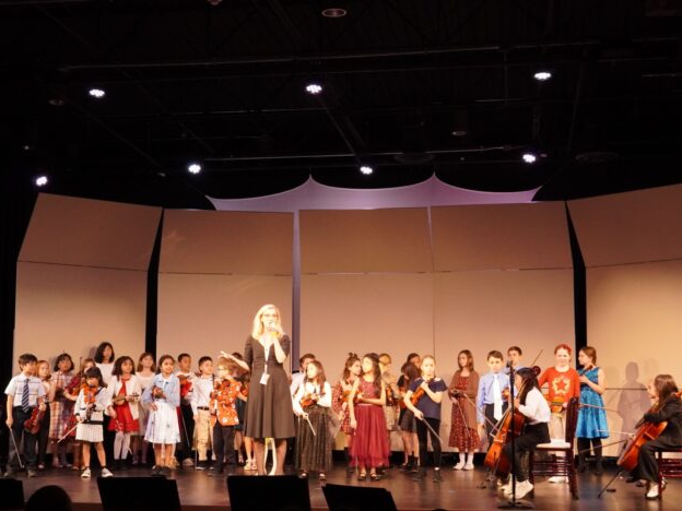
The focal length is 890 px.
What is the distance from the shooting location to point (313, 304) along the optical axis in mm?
13729

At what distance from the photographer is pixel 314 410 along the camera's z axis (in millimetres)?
10387

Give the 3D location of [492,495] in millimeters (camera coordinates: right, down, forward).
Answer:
(1490, 2362, 8771)

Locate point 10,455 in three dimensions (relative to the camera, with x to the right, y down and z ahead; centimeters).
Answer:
(-417, 253, 1113)

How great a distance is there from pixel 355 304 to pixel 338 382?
150cm

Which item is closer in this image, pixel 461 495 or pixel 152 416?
pixel 461 495

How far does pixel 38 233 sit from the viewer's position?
12804 millimetres

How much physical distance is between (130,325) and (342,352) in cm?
329

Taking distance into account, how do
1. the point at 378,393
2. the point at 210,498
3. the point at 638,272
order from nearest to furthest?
the point at 210,498
the point at 378,393
the point at 638,272

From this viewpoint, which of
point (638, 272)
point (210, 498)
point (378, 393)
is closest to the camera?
point (210, 498)

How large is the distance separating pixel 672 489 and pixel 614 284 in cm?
385

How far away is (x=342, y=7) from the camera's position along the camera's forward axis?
376 inches

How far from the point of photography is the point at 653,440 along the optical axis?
854 cm

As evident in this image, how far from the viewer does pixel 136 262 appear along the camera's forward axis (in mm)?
13771

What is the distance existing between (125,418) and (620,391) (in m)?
6.77

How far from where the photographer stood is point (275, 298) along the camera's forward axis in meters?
13.8

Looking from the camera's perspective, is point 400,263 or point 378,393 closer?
point 378,393

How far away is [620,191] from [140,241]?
24.0 ft

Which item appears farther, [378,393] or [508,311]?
[508,311]

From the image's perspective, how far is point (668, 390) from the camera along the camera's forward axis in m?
8.58

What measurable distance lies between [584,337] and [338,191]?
14.3ft

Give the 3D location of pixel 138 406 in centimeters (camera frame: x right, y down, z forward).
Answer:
(-274, 205, 1197)

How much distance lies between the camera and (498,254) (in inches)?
522
